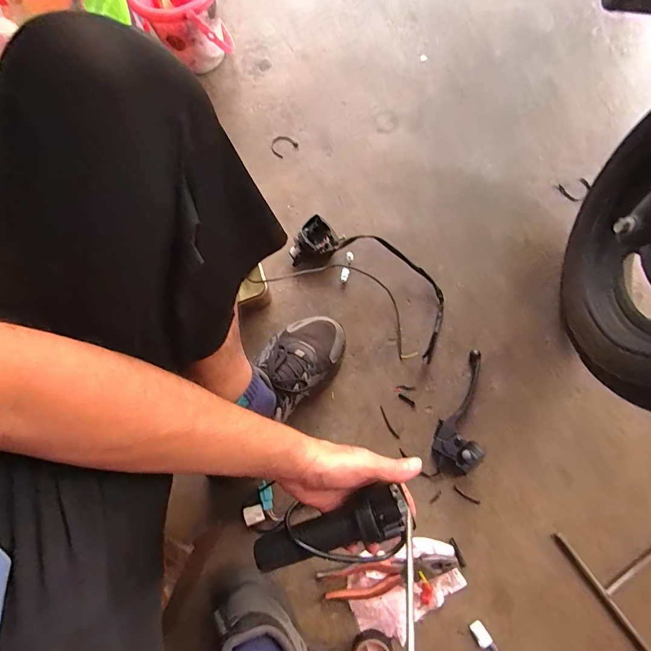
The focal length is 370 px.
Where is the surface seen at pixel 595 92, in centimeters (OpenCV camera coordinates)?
(51.3, -44.3, 70.5)

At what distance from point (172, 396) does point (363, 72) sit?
2.327 ft

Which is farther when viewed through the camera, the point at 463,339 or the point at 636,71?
the point at 636,71

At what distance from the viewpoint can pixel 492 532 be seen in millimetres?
552

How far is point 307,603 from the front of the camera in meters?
0.54

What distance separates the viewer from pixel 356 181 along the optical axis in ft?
2.15

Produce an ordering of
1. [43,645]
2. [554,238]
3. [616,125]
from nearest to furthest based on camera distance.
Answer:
[43,645] → [554,238] → [616,125]

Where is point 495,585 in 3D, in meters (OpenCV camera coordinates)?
(0.246, 0.376, 0.537)

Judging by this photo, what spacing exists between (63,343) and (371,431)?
447 millimetres

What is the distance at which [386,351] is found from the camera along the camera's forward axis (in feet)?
1.96

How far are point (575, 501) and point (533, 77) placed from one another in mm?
754

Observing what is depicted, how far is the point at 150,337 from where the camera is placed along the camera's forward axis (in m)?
0.29

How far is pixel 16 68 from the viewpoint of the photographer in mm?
225

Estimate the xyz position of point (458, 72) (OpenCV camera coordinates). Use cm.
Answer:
(25.5, -48.4, 70.9)

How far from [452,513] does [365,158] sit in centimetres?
60.5

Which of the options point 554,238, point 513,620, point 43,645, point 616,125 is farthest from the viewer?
point 616,125

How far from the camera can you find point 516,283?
1.997 ft

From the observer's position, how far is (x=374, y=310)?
611 millimetres

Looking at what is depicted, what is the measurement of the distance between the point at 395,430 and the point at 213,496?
0.951 feet

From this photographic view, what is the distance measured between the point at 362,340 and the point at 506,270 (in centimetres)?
26.4

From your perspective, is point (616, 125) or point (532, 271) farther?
point (616, 125)

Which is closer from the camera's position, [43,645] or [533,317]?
[43,645]

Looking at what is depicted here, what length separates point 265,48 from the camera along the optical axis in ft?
2.39
